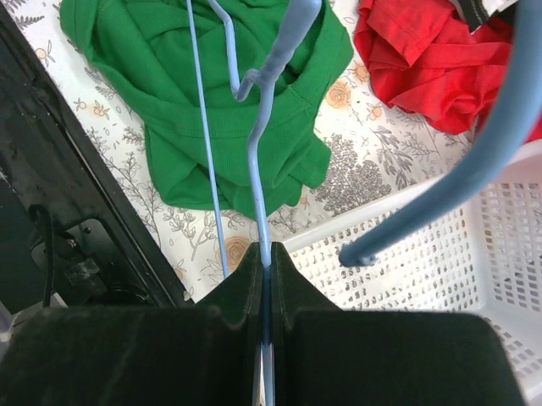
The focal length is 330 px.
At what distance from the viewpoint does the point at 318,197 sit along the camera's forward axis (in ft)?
1.217

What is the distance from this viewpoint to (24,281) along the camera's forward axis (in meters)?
0.313

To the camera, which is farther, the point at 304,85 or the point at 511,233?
the point at 511,233

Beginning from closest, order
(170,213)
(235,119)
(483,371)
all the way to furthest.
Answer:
1. (483,371)
2. (235,119)
3. (170,213)

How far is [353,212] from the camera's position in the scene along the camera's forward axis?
265 mm

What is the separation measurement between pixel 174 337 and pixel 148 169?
1.010ft

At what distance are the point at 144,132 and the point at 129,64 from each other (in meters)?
0.065

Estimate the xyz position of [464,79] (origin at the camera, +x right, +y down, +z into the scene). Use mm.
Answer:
(203, -134, 345)

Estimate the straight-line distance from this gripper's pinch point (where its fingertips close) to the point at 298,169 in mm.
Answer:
184

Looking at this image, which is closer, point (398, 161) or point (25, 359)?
point (25, 359)

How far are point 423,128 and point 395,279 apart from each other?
0.184 metres

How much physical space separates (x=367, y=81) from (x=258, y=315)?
1.144 feet

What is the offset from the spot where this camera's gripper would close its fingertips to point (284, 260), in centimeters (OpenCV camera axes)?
(0.6, 0.0, -3.2)

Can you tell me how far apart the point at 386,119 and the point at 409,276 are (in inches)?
7.60

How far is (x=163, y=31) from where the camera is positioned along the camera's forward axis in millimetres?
270

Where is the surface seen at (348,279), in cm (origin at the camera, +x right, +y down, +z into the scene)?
(9.1, 8.6, 39.1)

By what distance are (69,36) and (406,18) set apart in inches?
11.82

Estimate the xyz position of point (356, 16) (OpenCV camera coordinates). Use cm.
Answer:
(9.0, -20.1, 34.8)

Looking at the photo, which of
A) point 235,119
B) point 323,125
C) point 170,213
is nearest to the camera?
point 235,119

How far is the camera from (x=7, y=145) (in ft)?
0.962

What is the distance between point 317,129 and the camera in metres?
0.358

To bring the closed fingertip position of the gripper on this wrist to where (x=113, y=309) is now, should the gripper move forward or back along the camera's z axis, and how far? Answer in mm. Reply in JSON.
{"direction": "back", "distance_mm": 115}

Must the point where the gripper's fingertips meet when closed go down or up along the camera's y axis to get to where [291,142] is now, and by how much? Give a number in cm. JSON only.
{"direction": "up", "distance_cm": 7.2}

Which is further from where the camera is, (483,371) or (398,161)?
(398,161)

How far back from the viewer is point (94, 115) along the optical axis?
0.305m

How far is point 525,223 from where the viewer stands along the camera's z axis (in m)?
0.366

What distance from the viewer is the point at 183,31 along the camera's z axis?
27.4 centimetres
